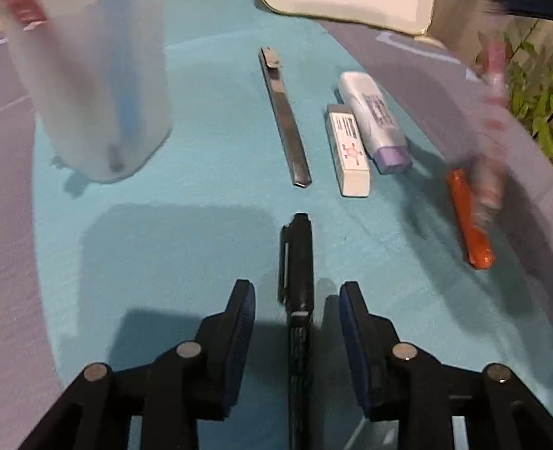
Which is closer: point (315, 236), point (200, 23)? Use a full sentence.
Comparing point (315, 236) with point (200, 23), the nearer to the camera is point (315, 236).
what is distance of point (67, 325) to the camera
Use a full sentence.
From the lens, point (67, 325) is about 11.4 centimetres away.
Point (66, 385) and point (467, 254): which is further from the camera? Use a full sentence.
Between point (66, 385) and point (467, 254), the greater distance from the camera belongs to point (467, 254).
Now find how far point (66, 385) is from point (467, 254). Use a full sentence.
Measured point to point, point (467, 254) and point (66, 385) are 21.3 centimetres apart.
